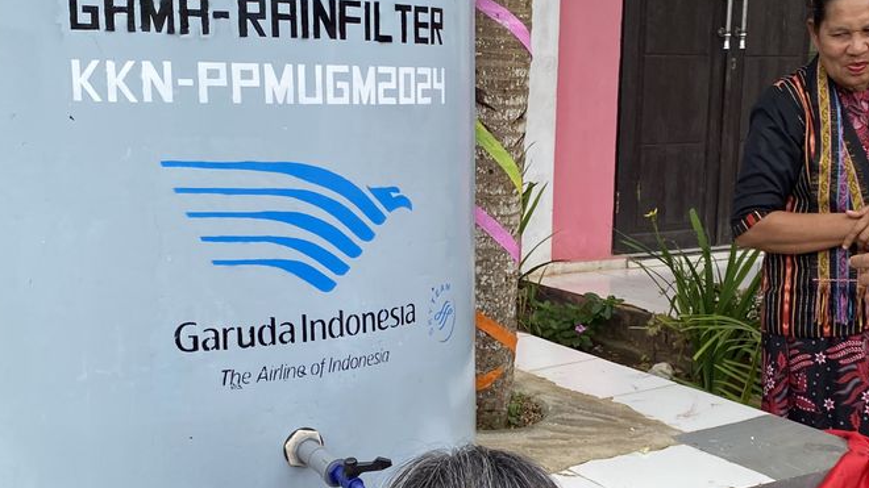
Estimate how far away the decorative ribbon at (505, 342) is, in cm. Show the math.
Endpoints: (478, 309), (479, 392)
True size ≈ 21.0 cm
Size in pixels = √((479 − 478)² + (392 − 309)²) = 83 px
Focal length ≈ 1100 px
Depth = focal length × true size ÷ size in pixels = 1100 × 21.0 ÷ 83 = 278.3 cm
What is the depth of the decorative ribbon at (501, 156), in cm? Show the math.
Endpoints: (474, 127), (521, 182)
True size ≈ 18.0 cm
Size in pixels = √((521 − 474)² + (182 − 127)²) = 72 px
Depth = focal length × true size ÷ size in pixels = 1100 × 18.0 ÷ 72 = 275.0 cm
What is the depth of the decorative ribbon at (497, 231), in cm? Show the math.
Endpoints: (474, 210), (520, 255)
True size ≈ 16.5 cm
Size in pixels = √((520 − 474)² + (255 − 210)²) = 64 px
Depth = focal length × true size ÷ size in pixels = 1100 × 16.5 ÷ 64 = 283.6 cm
